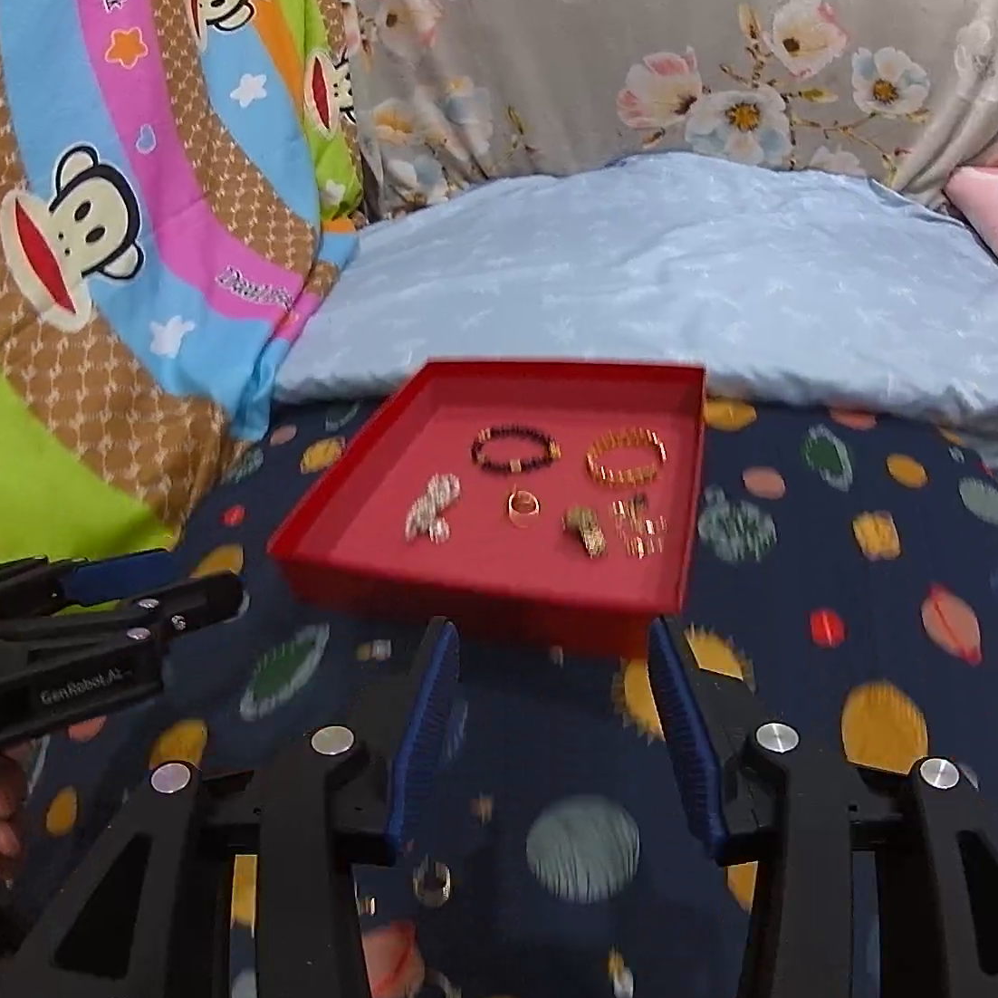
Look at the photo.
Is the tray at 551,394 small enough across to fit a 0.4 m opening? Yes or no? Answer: yes
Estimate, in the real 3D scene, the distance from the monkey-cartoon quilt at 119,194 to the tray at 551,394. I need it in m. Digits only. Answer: 0.564
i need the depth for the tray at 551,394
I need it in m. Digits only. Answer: 0.463
